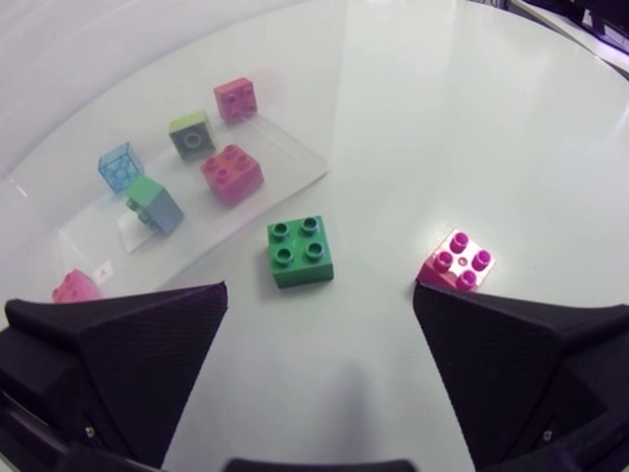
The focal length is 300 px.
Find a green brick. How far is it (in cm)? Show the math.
Position in the image: (298, 244)
Endpoints: (293, 221), (304, 283)
Span in the image = √((304 - 293)² + (283 - 221)²) = 63 px
True span ≈ 3.5 cm
Distance = focal length · true span / span in the image = 300 · 3.5 / 63 = 16.7 cm
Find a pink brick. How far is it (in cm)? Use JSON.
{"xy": [233, 93], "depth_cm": 11.7}
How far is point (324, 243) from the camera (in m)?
0.156
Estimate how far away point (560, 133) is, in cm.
23.3
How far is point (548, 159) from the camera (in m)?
0.210
